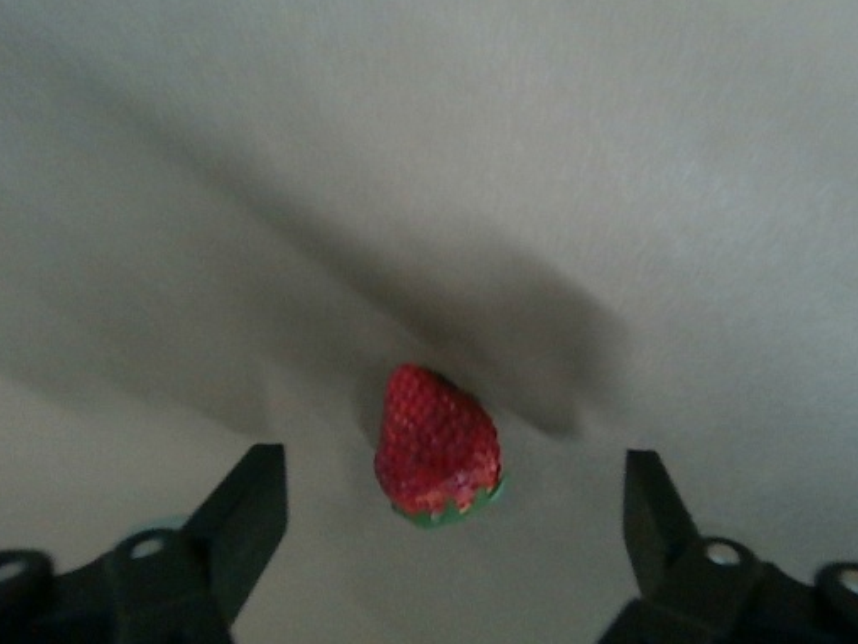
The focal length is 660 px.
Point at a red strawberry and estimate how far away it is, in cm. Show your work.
Location: (436, 457)
Edge pixels: (438, 374), (438, 524)
Span in pixels = 524 - 374 = 150 px
Actual span: about 3.6 cm
Distance = focal length * actual span / span in pixels = 660 * 3.6 / 150 = 15.8 cm
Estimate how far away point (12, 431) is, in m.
0.167
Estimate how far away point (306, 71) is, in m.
0.147
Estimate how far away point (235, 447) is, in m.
0.169
